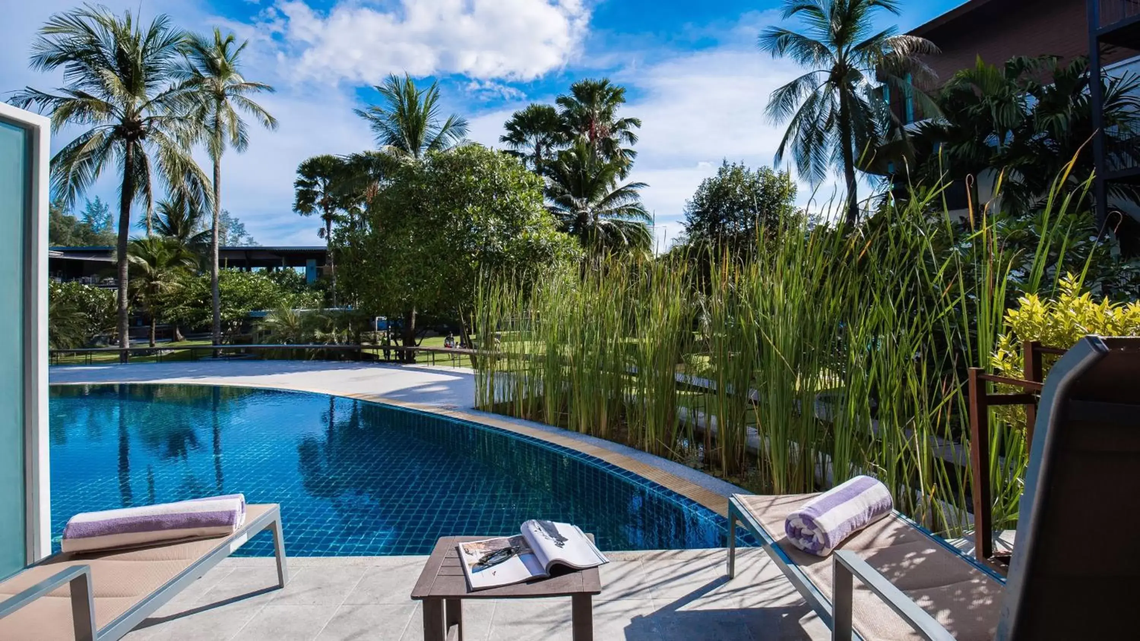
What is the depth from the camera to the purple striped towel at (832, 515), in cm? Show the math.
Opposite edges: (791, 544), (884, 485)
True size across the view ≈ 36.9 cm
Size in the image = sqrt((884 - 791)^2 + (544 - 485)^2) = 110 px
Focal length ≈ 600 px
Depth = focal length * true size / size in the image = 600 * 36.9 / 110 = 201.3 cm
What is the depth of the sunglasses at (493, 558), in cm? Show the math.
Opposite edges: (472, 567), (519, 549)
True size across the view ≈ 14.9 cm
Size in the image = sqrt((519 - 472)^2 + (567 - 549)^2) = 50 px
Depth = focal length * true size / size in the image = 600 * 14.9 / 50 = 178.8 cm
